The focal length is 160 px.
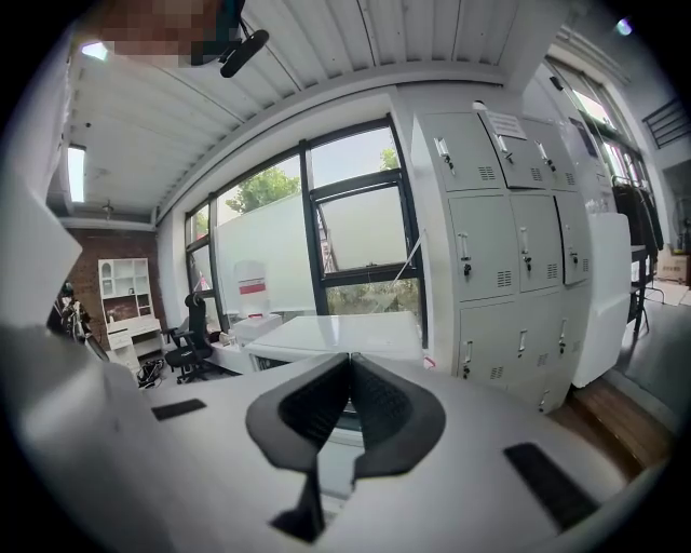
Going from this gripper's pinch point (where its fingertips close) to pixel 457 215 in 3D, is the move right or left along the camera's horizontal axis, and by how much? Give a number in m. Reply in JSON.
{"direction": "right", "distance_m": 0.441}

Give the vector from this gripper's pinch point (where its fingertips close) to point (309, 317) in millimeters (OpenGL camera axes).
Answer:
(-137, -105, -485)

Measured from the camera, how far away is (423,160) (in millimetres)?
669

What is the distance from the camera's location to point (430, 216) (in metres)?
0.800

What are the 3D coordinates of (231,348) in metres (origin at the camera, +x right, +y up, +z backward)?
(-1.478, -0.938, -1.727)

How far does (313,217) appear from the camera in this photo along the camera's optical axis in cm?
152.5

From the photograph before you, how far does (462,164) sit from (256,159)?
86.49 inches

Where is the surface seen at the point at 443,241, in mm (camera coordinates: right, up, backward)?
(409, 143, -639)

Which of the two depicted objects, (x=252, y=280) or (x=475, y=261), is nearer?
(x=475, y=261)

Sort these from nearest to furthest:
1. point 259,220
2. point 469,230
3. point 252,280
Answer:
1. point 469,230
2. point 252,280
3. point 259,220

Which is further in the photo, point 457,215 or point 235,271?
point 235,271

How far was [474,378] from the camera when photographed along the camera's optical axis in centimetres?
57.4

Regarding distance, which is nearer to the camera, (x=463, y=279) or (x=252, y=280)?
(x=463, y=279)

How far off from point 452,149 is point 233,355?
8.704 ft

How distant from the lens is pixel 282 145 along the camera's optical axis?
1.520 meters

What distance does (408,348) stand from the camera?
28.5 cm

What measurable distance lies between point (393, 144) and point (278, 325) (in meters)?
1.935

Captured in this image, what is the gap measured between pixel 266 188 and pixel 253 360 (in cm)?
207.5

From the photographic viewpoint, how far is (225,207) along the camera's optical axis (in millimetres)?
2043

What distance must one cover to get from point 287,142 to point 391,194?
4.316 feet

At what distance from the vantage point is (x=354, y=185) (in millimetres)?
1398

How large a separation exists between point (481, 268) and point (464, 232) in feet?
0.515

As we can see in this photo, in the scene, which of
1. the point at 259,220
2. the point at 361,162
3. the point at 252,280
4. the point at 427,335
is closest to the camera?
the point at 252,280

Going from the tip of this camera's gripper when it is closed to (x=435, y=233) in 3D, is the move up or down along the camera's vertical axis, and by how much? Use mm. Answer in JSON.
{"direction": "up", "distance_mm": 256}

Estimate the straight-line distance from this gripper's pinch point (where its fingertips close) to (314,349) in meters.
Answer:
0.259

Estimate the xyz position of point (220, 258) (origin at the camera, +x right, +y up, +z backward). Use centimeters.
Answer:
(-192.2, 24.2, -211.4)

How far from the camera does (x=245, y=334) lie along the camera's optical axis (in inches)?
43.64
